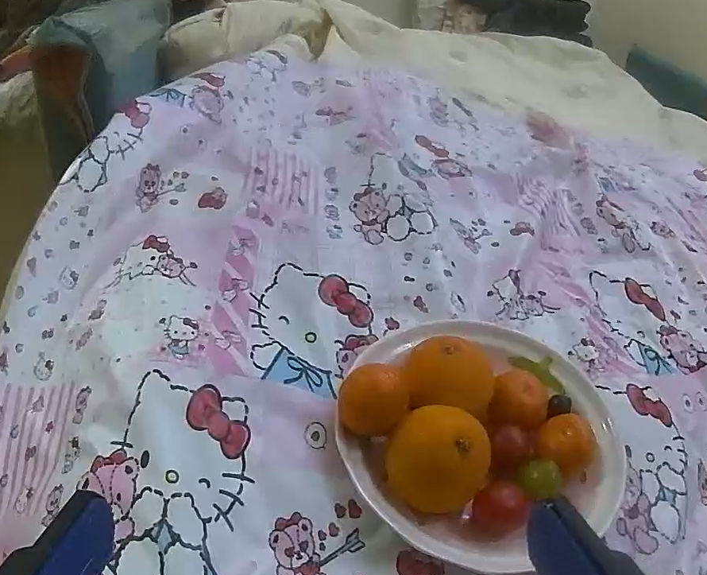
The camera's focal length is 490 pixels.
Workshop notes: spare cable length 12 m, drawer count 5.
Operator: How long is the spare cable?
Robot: 12 m
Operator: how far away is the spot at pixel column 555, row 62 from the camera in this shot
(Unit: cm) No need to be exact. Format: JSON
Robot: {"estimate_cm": 118}
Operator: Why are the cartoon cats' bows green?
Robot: They're red, not green.
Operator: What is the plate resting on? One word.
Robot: Tablecloth
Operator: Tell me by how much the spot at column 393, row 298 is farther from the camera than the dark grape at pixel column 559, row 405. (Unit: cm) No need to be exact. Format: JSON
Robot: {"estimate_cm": 8}
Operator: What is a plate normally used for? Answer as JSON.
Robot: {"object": "plate", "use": "holding or serving food"}
